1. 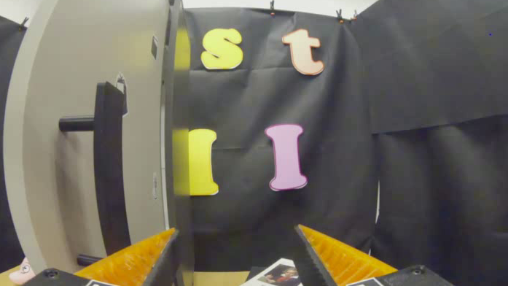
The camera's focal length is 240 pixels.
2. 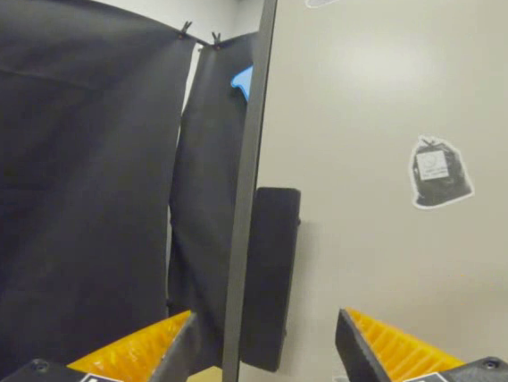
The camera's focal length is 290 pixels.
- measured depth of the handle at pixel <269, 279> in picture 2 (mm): 172
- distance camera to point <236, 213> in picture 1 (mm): 873
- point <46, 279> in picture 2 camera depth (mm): 731
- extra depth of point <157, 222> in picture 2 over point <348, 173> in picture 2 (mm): 787
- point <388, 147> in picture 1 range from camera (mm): 847
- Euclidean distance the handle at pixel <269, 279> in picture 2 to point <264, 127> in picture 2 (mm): 135
